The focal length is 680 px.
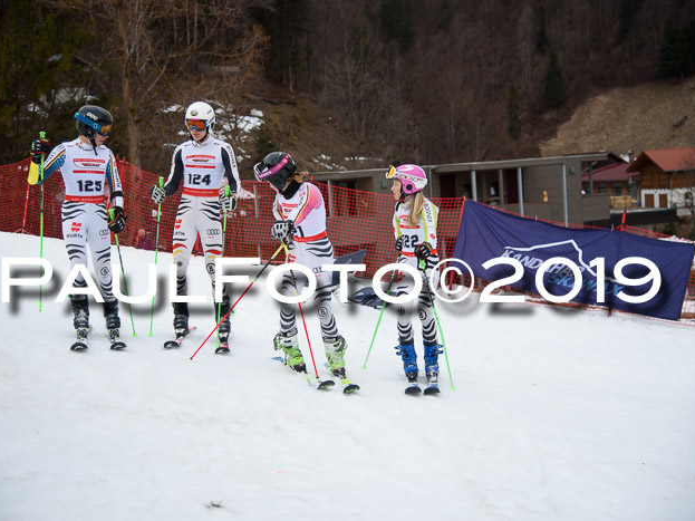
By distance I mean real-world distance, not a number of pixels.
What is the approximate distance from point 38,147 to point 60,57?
627 inches

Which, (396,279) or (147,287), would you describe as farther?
(147,287)

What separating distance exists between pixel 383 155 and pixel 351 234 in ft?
131

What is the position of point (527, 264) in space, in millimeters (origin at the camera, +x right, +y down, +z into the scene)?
(3225, 80, 12229)

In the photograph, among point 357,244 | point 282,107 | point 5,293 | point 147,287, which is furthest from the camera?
point 282,107

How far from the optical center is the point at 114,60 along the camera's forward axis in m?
21.6

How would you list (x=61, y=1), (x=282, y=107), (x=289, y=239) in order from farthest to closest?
(x=282, y=107) → (x=61, y=1) → (x=289, y=239)

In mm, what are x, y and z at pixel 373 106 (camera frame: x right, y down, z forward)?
(2135, -12843, 56474)

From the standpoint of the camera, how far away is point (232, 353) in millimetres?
7351

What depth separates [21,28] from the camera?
20.2 m

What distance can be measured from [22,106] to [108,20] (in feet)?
12.4

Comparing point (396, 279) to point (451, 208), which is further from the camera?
point (451, 208)

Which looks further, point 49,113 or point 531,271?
point 49,113

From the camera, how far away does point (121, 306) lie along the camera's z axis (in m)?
9.23

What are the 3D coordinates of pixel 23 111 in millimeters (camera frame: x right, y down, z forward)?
(-10076, -4656, 20827)

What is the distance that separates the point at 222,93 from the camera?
22251mm

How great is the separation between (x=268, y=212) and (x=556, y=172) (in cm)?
1745

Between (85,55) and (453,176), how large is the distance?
16.4 metres

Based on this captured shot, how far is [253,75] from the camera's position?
23974mm

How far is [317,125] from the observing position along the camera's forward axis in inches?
2370

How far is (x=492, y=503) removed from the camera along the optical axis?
15.0 ft

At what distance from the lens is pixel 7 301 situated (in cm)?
854

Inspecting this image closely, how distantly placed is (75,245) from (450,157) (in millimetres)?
60869
